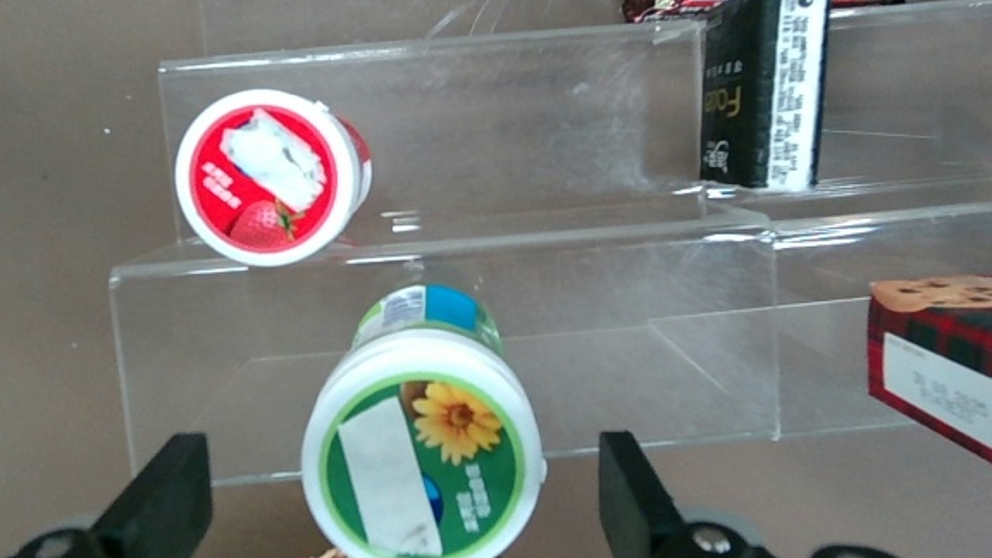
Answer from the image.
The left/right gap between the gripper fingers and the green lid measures 4mm right.
